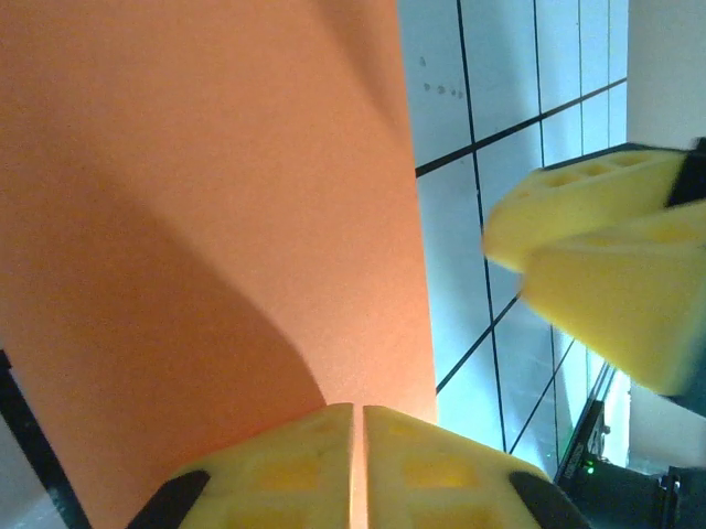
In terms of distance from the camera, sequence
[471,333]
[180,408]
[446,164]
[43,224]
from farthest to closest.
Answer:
[471,333], [446,164], [180,408], [43,224]

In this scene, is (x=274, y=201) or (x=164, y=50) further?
(x=274, y=201)

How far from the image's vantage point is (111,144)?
3.43 inches

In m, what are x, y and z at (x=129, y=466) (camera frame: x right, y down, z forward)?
(-0.049, 0.044, 0.096)

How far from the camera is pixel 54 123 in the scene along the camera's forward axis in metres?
0.079

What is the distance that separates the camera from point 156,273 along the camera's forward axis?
0.096m

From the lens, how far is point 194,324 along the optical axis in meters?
0.104

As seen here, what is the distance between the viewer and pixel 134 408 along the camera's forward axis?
95mm

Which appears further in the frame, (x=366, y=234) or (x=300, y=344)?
(x=366, y=234)

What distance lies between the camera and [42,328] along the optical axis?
0.267ft

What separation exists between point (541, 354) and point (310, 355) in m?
0.242

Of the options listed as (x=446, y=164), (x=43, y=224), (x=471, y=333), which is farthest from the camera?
(x=471, y=333)

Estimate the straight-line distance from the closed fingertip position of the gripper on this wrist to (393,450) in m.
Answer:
0.024

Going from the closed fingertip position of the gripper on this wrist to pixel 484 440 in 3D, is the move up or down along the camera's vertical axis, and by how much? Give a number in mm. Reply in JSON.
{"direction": "down", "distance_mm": 67}

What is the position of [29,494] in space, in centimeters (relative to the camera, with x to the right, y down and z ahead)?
(-6.3, 4.4, 8.4)

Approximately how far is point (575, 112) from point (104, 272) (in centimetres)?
35.9

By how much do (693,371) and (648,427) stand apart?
738 mm

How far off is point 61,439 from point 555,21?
34.5 cm

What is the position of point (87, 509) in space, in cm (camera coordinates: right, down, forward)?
(-5.6, 5.2, 9.2)

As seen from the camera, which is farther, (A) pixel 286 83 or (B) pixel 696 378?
(A) pixel 286 83

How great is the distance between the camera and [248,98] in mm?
112

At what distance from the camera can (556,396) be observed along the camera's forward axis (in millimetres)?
360

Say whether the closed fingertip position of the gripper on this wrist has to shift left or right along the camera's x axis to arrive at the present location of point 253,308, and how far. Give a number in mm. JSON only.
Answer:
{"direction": "left", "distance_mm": 28}

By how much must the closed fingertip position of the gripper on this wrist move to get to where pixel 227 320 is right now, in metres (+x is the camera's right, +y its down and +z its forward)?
(-0.033, -0.021, 0.017)

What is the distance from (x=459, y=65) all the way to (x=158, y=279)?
16.6 centimetres

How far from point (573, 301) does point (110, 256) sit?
0.102 metres

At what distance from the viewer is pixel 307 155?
0.425ft
